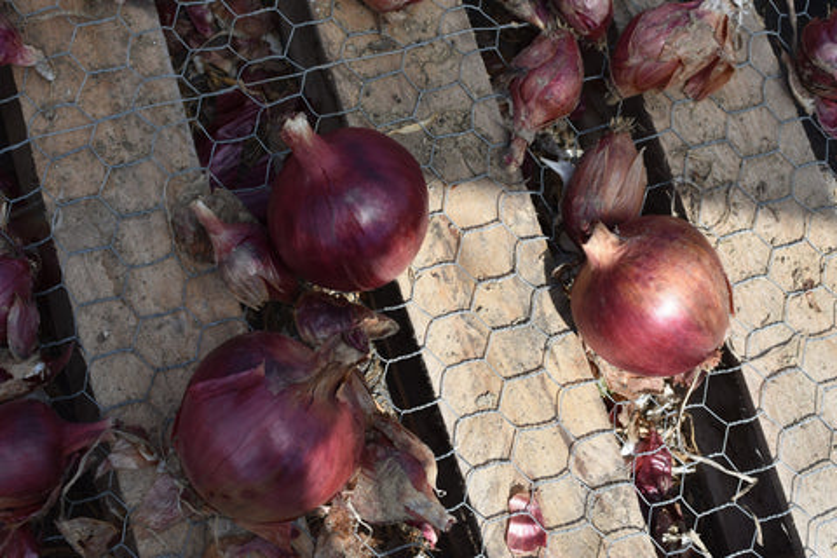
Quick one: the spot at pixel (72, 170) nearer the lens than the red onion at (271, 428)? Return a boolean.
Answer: false
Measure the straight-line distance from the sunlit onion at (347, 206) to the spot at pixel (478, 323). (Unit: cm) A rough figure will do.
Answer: 10 cm
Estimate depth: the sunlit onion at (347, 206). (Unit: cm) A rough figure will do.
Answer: 46 cm
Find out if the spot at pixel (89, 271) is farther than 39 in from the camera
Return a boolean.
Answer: false
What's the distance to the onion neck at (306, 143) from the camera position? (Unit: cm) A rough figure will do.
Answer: 46 cm
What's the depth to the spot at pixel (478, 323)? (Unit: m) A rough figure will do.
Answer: 0.53 m
